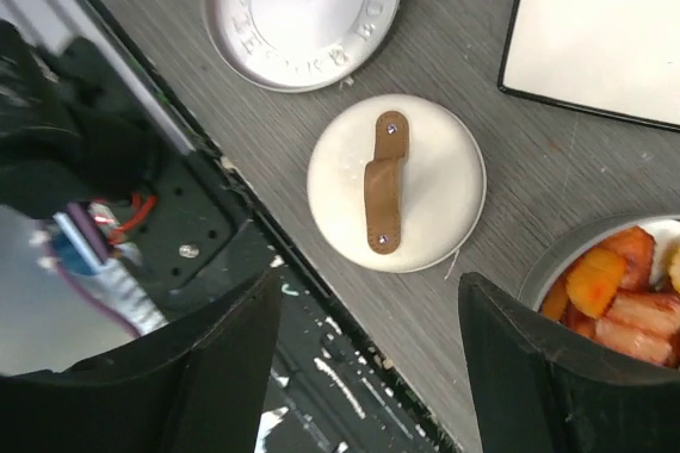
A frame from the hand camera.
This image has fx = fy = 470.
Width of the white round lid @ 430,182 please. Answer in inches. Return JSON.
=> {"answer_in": 4.2}
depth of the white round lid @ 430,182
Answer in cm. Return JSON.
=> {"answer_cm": 26.8}
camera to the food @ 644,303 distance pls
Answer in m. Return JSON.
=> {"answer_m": 0.226}
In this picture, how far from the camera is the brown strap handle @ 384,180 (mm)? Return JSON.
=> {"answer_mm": 255}
